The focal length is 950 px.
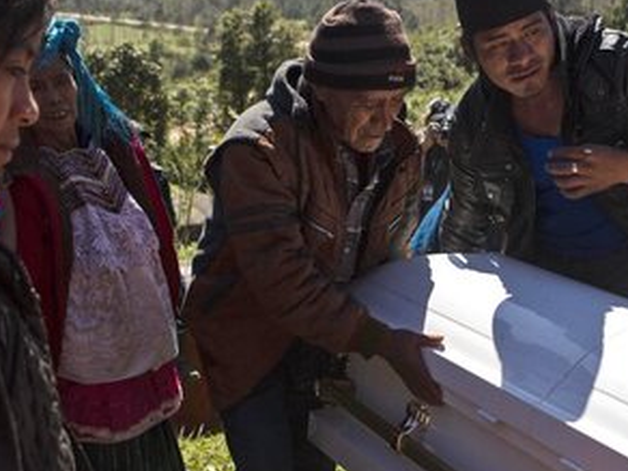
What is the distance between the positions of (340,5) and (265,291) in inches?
28.4

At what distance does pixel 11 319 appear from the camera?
108cm

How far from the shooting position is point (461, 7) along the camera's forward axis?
2565mm

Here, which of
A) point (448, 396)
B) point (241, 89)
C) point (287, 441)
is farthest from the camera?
point (241, 89)

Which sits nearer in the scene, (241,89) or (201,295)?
(201,295)

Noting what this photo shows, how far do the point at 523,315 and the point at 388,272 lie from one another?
51 centimetres

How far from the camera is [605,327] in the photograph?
2.06 meters

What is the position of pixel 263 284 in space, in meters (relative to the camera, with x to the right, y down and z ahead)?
(-0.12, 0.12, 2.31)

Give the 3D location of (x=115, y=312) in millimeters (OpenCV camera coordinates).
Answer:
(-488, 189, 2372)

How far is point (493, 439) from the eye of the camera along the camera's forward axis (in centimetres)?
207

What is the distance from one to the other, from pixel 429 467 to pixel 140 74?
9600 mm

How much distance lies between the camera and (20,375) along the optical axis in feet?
3.55

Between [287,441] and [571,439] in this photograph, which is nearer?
[571,439]

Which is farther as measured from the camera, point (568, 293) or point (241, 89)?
point (241, 89)

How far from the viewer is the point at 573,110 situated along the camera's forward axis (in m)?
2.65

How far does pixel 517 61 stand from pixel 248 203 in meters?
0.84

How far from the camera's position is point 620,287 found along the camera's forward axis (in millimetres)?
2734

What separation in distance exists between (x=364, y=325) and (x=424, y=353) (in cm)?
17

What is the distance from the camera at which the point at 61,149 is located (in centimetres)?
238

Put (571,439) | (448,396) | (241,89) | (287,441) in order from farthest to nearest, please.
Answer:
(241,89)
(287,441)
(448,396)
(571,439)

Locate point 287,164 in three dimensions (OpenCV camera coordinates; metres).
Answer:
(-0.06, -0.17, 2.31)

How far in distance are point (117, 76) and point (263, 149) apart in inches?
360

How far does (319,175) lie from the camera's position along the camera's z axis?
7.77 feet
